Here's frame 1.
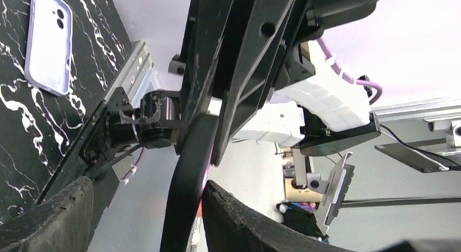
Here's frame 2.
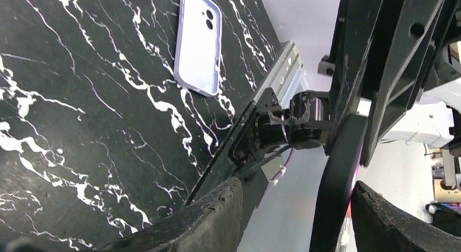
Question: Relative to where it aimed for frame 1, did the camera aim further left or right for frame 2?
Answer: Left.

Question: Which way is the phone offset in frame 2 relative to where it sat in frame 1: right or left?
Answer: Right.

